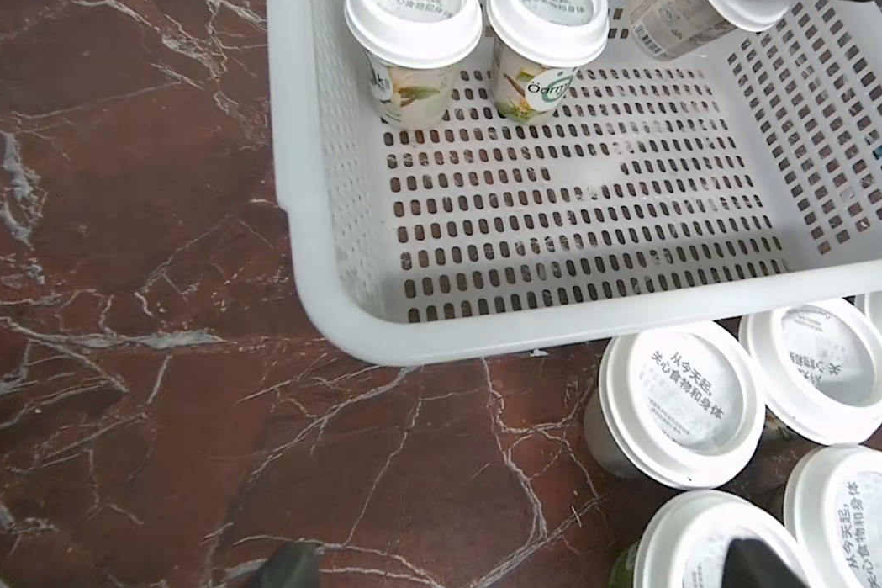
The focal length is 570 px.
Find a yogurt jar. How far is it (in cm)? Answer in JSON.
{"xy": [411, 12], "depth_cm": 30.9}
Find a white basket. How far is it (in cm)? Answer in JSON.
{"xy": [752, 177], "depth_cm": 40.8}
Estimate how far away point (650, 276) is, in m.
0.349
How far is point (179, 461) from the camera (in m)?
0.253
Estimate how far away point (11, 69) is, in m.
0.319
